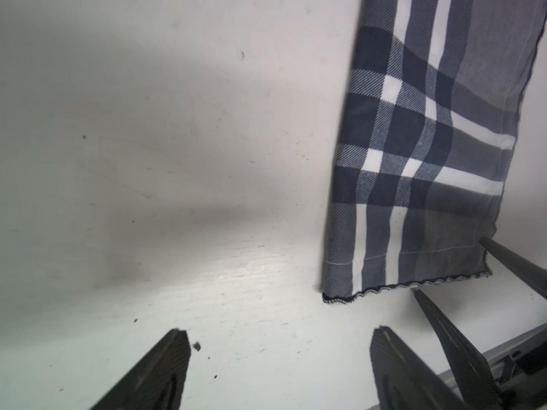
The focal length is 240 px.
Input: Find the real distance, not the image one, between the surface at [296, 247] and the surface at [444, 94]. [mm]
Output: 159 mm.
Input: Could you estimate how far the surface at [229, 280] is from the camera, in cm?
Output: 14.0 cm.
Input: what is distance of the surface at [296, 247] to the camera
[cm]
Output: 15.4 cm.
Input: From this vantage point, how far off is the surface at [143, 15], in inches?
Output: 4.0 in.
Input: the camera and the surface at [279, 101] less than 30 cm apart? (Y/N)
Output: Y.
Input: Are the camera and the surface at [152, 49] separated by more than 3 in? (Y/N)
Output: Y.
